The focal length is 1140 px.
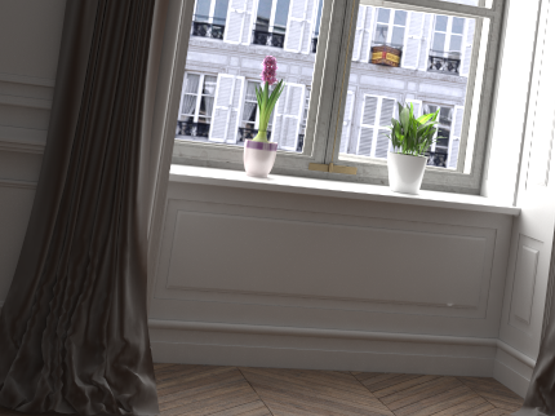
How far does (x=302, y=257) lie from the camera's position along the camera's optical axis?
4.48m

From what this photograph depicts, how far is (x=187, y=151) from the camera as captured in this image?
4629 mm

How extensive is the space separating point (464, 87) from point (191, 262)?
386 cm

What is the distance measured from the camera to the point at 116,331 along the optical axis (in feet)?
12.5

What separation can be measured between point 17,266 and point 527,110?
6.86 ft

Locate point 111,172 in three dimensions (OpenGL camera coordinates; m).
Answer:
(-0.53, 0.12, -3.78)

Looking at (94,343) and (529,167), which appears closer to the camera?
(94,343)

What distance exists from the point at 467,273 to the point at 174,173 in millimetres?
1268

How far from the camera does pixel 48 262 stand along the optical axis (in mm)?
3794

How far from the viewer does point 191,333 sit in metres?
4.41

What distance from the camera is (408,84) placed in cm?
774

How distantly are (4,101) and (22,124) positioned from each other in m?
0.10

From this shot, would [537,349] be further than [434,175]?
No

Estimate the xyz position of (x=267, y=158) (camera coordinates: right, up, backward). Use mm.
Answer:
(-37, 193, -4496)

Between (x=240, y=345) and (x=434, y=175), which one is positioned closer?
(x=240, y=345)

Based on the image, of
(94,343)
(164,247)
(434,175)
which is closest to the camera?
(94,343)

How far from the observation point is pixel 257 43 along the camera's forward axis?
7567 millimetres

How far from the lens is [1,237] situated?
12.6 ft

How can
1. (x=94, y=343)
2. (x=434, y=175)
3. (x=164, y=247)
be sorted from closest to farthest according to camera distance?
(x=94, y=343), (x=164, y=247), (x=434, y=175)

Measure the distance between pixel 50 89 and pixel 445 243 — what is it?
1.71 meters

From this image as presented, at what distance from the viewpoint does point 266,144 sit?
176 inches

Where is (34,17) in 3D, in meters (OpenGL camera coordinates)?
(-0.79, 0.62, -3.78)

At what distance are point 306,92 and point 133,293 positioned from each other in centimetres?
400
